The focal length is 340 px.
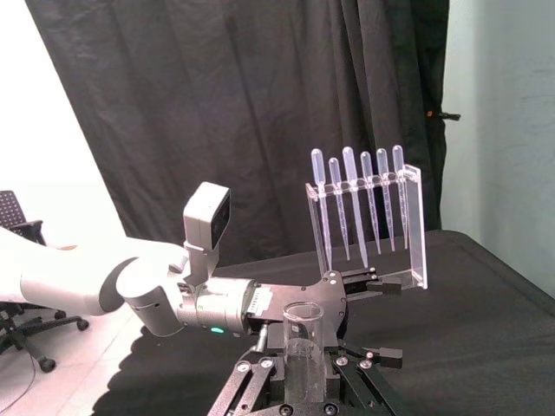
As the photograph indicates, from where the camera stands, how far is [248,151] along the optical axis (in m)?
1.211

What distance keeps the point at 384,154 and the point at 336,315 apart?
10.38 inches

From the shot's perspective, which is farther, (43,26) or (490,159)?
(43,26)

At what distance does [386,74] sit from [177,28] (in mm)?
758

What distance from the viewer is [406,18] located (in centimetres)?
73.9

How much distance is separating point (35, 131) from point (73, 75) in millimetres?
872

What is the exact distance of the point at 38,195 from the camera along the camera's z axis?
6.871ft

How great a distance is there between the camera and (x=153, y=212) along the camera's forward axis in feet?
4.616

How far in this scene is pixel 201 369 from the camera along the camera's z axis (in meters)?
0.461

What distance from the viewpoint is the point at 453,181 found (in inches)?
52.39

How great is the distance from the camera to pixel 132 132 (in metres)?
1.310

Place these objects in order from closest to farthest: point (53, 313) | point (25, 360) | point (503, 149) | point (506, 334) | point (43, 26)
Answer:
point (506, 334) → point (503, 149) → point (43, 26) → point (25, 360) → point (53, 313)

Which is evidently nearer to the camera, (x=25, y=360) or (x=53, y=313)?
(x=25, y=360)

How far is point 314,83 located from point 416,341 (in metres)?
0.842

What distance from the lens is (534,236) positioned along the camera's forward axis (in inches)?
35.46

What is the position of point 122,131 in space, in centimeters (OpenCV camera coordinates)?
(-61.5, -32.0, 132.1)

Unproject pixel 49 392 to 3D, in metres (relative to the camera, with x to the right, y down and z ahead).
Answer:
(-1.110, 0.860, 1.625)

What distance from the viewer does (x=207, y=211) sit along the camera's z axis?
10.15 inches

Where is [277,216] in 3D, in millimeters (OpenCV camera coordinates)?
(-11, 11, 1264)

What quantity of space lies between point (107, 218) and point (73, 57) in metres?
1.000

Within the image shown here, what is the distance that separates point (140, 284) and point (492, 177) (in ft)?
3.527

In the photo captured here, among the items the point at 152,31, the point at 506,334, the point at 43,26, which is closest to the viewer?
the point at 506,334
